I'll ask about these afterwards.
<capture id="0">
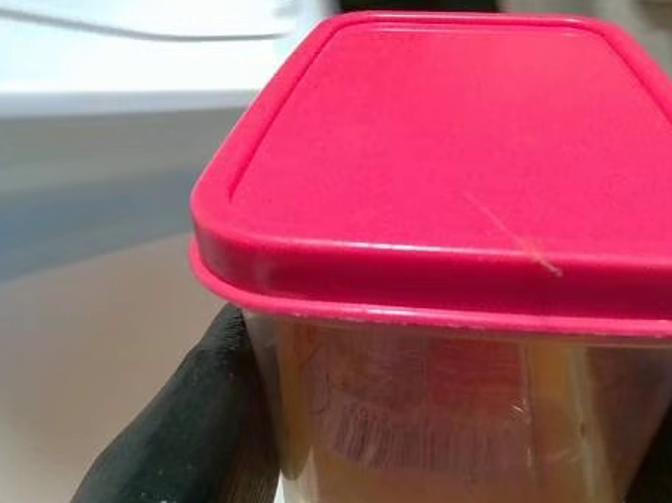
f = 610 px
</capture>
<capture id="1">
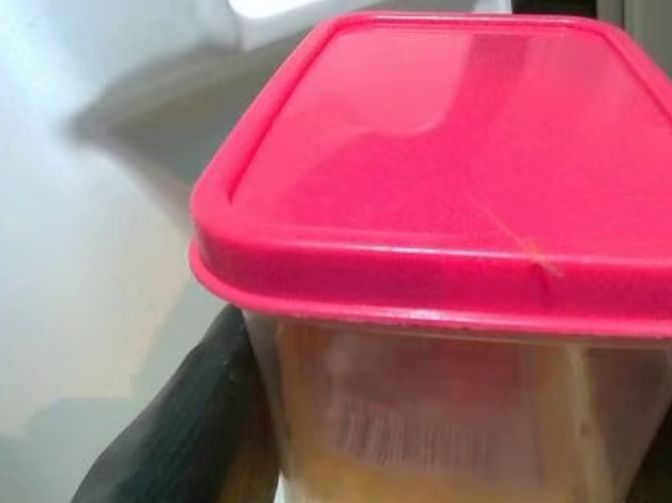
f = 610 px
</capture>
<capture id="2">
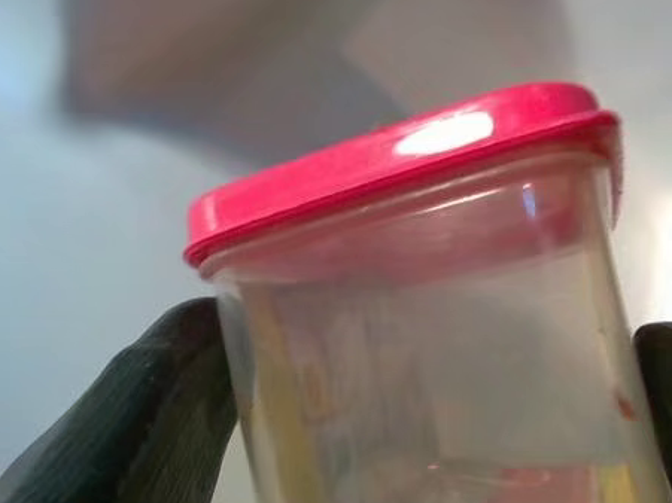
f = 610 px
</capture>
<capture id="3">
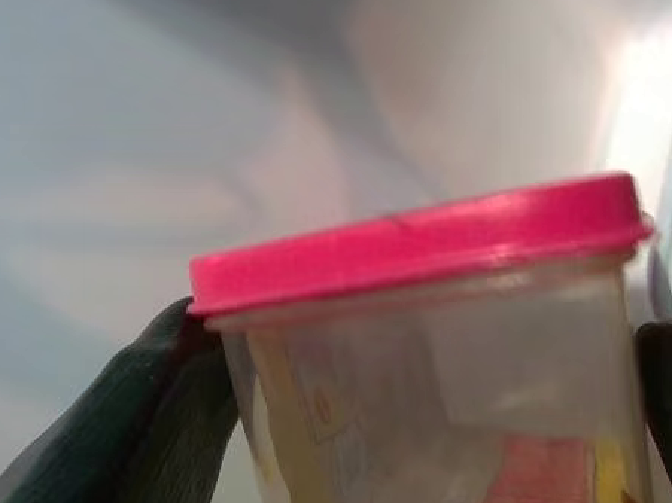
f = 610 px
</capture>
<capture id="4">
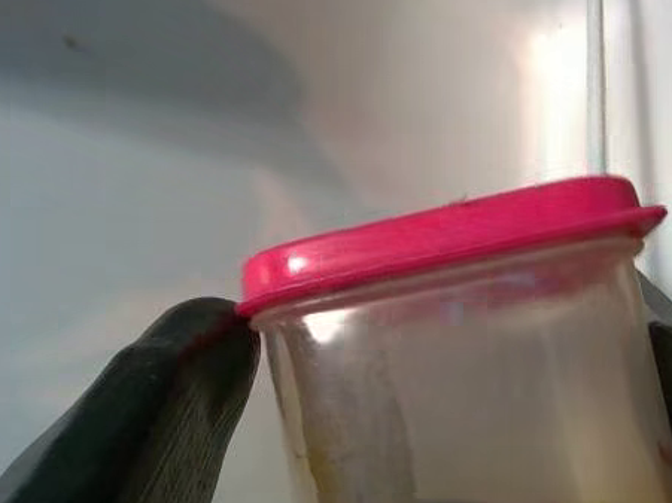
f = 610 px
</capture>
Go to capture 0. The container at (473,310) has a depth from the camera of 57 mm.
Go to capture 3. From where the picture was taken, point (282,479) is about 92 mm away.
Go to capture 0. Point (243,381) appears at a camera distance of 74 mm.
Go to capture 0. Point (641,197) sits 63 mm from the camera.
